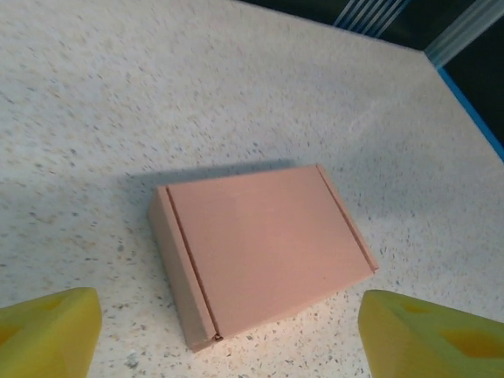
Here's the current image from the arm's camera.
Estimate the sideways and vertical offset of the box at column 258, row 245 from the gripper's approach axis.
Right by 2cm, down by 7cm.
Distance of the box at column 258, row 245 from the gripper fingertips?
About 14cm.
